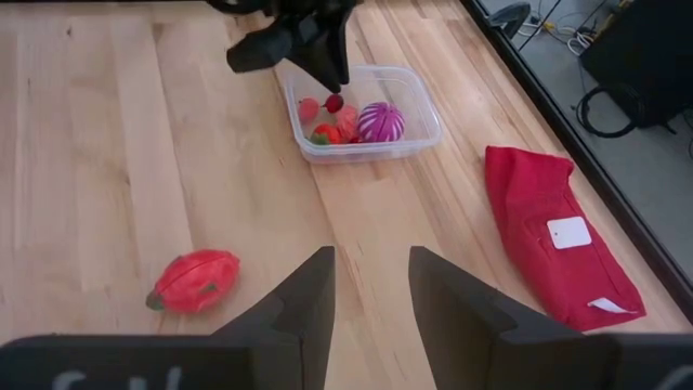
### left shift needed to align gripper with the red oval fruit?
yes

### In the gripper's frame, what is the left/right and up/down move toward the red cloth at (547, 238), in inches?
right 9.2 in; down 5.4 in

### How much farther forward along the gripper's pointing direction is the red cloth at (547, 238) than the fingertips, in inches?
11.0 in

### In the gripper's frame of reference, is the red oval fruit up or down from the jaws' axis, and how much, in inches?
down 4.1 in

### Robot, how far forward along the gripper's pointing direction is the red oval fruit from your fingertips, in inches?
5.6 in

